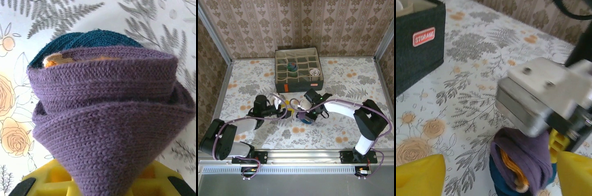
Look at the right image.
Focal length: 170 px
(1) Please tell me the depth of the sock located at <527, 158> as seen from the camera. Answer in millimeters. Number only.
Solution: 159
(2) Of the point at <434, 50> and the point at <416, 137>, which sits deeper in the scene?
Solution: point at <434, 50>
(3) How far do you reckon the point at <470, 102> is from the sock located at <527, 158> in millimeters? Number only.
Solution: 151
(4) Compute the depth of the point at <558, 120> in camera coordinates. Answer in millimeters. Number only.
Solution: 98
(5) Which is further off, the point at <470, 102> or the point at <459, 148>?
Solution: point at <470, 102>
